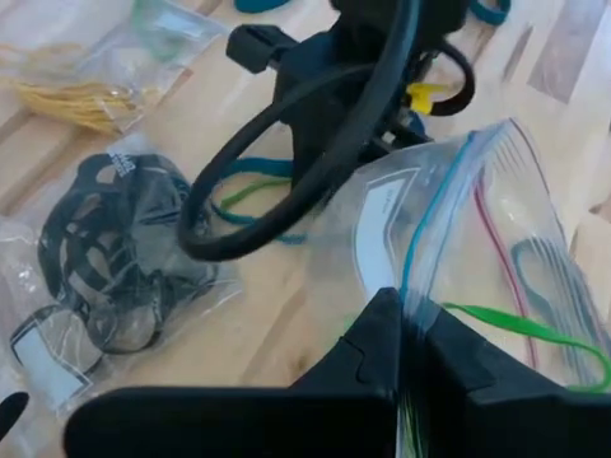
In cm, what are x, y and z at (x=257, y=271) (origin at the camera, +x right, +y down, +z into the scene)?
(-3.4, 3.1, 30.5)

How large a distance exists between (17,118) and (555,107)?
0.469 m

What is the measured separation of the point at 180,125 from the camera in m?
0.351

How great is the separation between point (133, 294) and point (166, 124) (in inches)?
6.21

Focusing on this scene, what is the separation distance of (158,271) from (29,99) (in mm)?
185

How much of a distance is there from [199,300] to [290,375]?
0.079 meters

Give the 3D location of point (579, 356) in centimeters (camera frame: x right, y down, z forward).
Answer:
(19.8, 9.3, 27.6)

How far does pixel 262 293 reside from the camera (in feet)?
0.981

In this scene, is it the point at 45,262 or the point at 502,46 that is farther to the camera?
the point at 502,46

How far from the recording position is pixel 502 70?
387 mm

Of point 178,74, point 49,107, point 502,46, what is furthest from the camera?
point 502,46

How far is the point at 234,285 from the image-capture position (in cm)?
30.0

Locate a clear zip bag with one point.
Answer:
[495,242]

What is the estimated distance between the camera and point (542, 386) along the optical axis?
5.4 centimetres

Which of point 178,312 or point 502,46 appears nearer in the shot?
point 178,312

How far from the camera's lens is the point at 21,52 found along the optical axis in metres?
0.375

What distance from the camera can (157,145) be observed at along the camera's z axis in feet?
1.125

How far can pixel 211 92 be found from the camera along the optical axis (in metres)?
0.365
